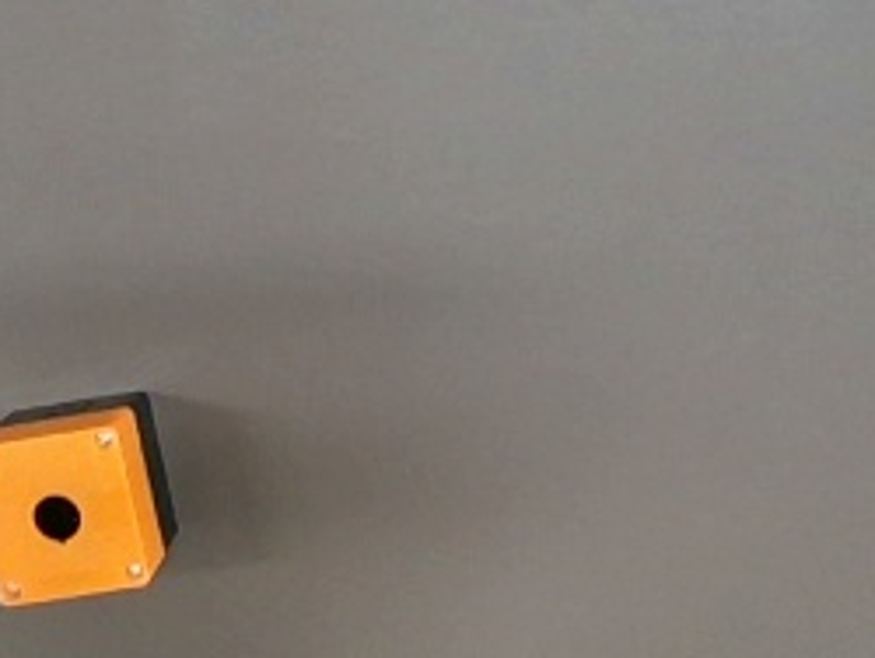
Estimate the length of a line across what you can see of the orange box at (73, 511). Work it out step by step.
Real span ≈ 8.6 cm
Endpoints: (55, 409), (87, 591)
Span in the image = √((87 - 55)² + (591 - 409)²) = 185 px
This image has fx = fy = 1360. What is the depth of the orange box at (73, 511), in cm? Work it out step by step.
Depth = focal length × real span / span in the image = 1360 × 8.6 / 185 = 63.2 cm
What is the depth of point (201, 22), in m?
0.64
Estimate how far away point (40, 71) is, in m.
0.64
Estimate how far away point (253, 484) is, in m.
0.68
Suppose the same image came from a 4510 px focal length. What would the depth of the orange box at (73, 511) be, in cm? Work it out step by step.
Depth = focal length × real span / span in the image = 4510 × 8.6 / 185 = 209.7 cm
